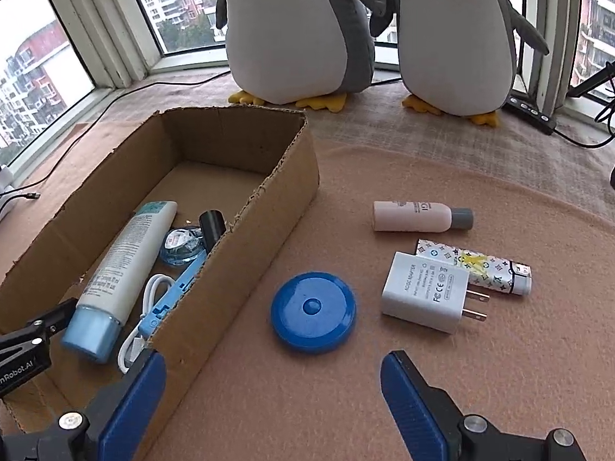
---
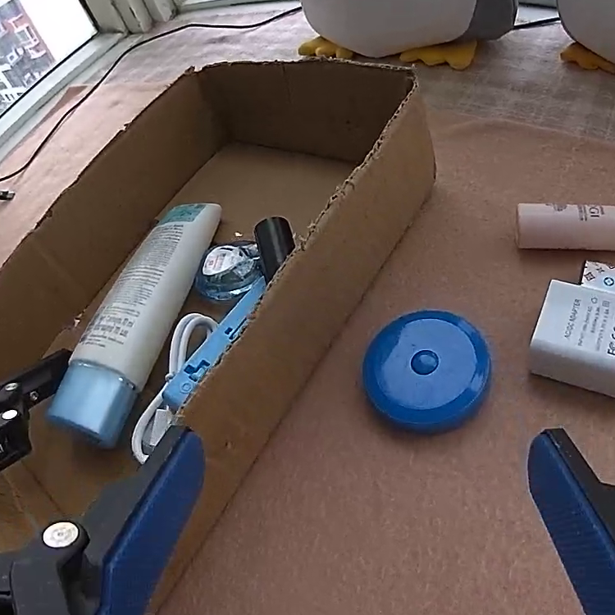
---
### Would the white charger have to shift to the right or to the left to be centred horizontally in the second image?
left

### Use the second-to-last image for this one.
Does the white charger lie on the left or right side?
right

